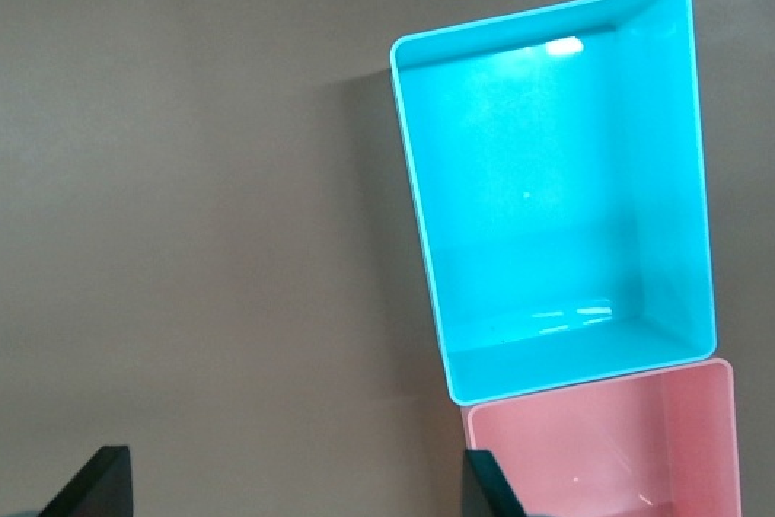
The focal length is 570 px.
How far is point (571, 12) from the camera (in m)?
0.462
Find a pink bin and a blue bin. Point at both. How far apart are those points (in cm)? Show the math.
Pink bin: pixel (630, 458), depth: about 61.7 cm
Blue bin: pixel (551, 117), depth: about 55.3 cm
Difference in the image plane: about 37.7 cm
Depth difference = 61.7 - 55.3 = 6.4 cm
Total distance = sqrt(difference in the image plane^2 + depth difference^2) = sqrt(37.7^2 + 6.4^2) = 38.2 cm
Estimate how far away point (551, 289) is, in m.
0.585
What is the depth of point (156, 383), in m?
0.603
